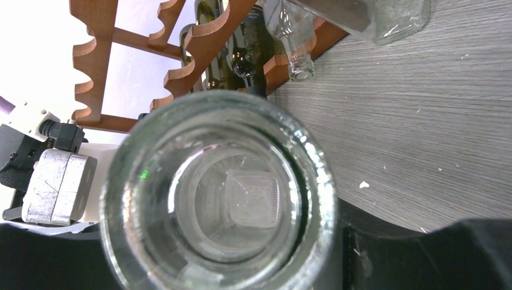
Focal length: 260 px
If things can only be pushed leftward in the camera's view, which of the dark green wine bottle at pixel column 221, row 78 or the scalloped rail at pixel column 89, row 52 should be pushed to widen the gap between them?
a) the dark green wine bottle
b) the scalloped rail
b
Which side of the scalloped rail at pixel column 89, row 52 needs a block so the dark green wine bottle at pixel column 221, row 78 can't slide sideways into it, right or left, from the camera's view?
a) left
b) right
b
